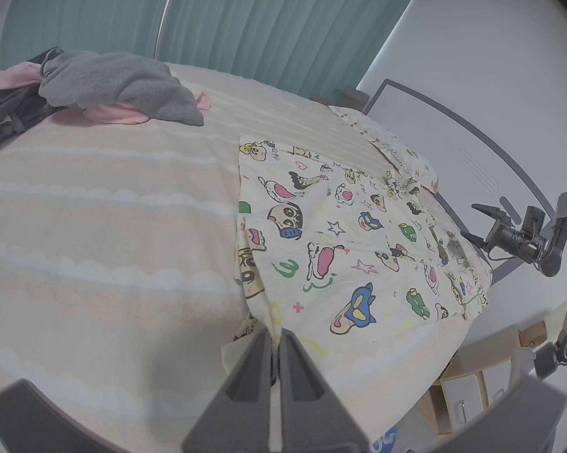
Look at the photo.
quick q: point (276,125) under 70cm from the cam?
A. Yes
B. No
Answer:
A
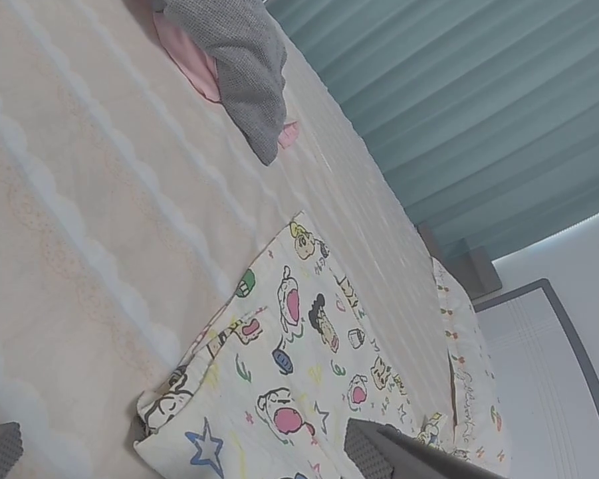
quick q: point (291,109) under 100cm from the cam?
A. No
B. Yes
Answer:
B
